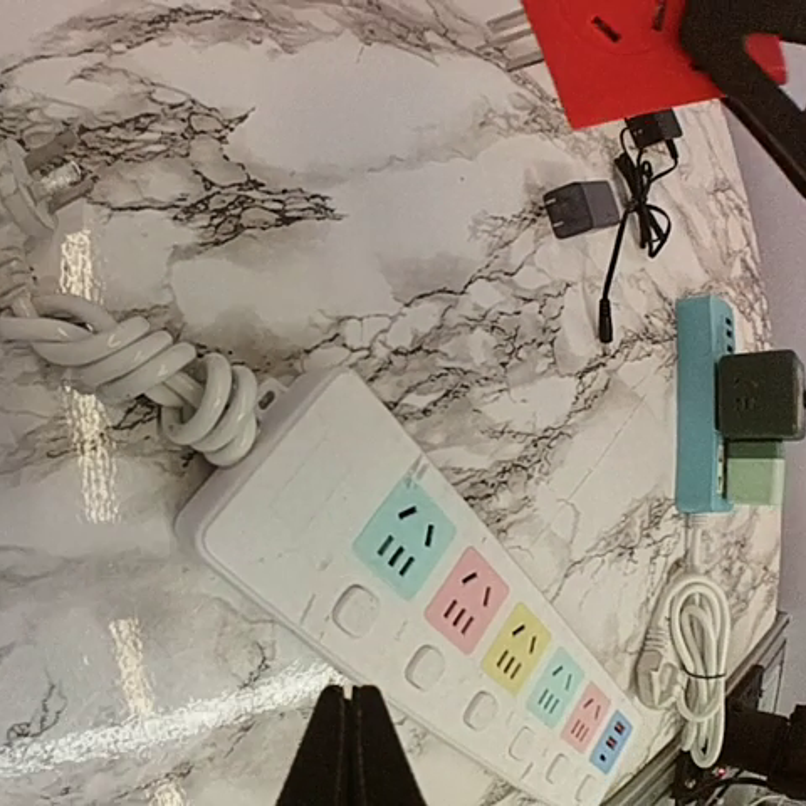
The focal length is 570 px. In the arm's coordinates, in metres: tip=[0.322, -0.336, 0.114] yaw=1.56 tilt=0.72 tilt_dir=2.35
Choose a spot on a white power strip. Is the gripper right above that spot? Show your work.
White power strip: at (333, 524)
Where the gripper would land: (190, 586)
Error right in the picture ≈ 0.041 m
Error up in the picture ≈ 0.022 m
Picture right, in the arm's axes = (cos(yaw), sin(yaw)) = (cos(1.56), sin(1.56)) = (0.011, 1.000)
Picture up, in the arm's axes = (-sin(yaw), cos(yaw)) = (-1.000, 0.011)
Move = error right × picture right + error up × picture up = 0.041 × (0.011, 1.000) + 0.022 × (-1.000, 0.011) = (-0.022, 0.041) m
Goal = tip + move = (0.322, -0.336) + (-0.022, 0.041) = (0.300, -0.295) m
Length of the move = √((-0.022)² + 0.041²) = 0.047 m
Lined up (within 0.02 m)? 0.047 ≥ 0.02, so no
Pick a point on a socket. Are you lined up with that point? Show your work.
Socket: at (472, 595)
Where the gripper would land: (190, 586)
Error right in the picture ≈ 0.102 m
Error up in the picture ≈ -0.012 m
Picture right, in the arm's axes = (cos(yaw), sin(yaw)) = (cos(1.56), sin(1.56)) = (0.011, 1.000)
Picture up, in the arm's axes = (-sin(yaw), cos(yaw)) = (-1.000, 0.011)
Move = error right × picture right + error up × picture up = 0.102 × (0.011, 1.000) + (-0.012) × (-1.000, 0.011) = (0.013, 0.102) m
Goal = tip + move = (0.322, -0.336) + (0.013, 0.102) = (0.335, -0.234) m
Length of the move = √(0.013² + 0.102²) = 0.103 m
Lined up (within 0.02 m)? 0.103 ≥ 0.02, so no
